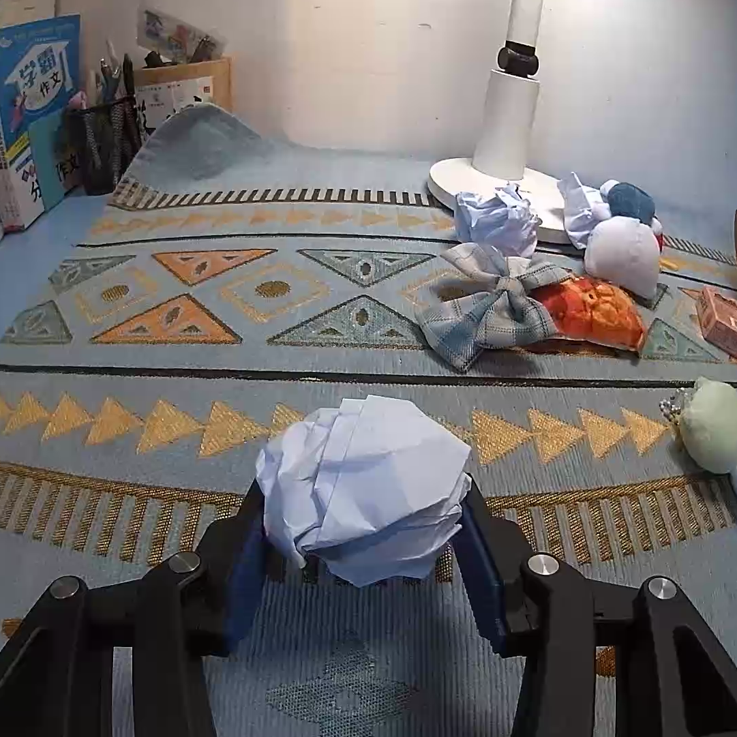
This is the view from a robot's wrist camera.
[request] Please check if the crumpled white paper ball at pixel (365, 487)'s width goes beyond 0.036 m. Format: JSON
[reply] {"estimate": true}
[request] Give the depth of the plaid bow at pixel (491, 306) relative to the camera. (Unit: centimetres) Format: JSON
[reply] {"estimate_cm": 18.4}
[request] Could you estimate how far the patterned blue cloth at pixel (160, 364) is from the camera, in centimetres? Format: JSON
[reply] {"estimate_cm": 18.0}
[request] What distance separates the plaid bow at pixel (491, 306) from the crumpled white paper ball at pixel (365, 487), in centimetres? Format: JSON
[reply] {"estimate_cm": 12.5}
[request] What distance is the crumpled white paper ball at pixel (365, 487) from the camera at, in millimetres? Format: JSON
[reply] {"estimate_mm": 89}
